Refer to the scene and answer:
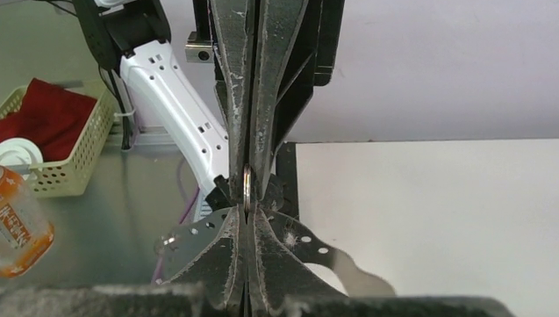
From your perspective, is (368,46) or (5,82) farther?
(5,82)

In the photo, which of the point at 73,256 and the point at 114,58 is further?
the point at 73,256

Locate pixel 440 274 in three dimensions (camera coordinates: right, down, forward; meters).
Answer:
(0.215, 0.156, 0.517)

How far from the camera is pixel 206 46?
0.199 meters

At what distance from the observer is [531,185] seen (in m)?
0.643

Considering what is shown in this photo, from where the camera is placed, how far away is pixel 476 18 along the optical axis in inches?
25.84

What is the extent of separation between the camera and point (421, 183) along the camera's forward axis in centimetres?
65.2

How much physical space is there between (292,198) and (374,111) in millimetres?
272

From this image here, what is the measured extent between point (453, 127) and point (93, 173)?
715mm

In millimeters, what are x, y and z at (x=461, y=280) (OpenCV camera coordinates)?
(238, 161, 509)

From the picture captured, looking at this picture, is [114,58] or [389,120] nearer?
[114,58]

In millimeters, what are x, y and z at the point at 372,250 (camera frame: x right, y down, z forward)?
(132, 132, 547)

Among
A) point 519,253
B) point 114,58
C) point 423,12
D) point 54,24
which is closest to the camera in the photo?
point 114,58

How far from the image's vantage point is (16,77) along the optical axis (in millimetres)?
822

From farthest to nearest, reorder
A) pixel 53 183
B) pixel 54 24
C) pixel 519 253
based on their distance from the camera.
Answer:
1. pixel 54 24
2. pixel 53 183
3. pixel 519 253

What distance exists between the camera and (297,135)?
0.814 m

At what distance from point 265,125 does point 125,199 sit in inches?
21.94

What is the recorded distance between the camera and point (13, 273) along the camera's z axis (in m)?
0.492

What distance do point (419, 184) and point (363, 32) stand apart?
0.903 ft

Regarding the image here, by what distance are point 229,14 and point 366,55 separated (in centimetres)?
59.3

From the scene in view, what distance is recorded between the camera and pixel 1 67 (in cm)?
81.3

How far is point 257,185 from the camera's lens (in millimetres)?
144

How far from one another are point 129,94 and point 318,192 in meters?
0.411
